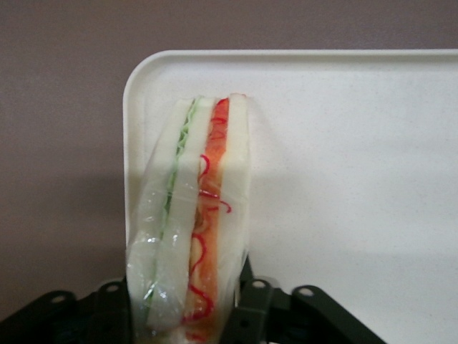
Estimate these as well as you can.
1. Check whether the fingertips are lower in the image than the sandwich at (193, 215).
Yes.
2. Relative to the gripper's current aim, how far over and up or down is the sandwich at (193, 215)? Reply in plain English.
4 mm to the left and 44 mm up in the tool frame.
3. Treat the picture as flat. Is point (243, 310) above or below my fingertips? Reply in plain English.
In the picture, point (243, 310) is below the fingertips.
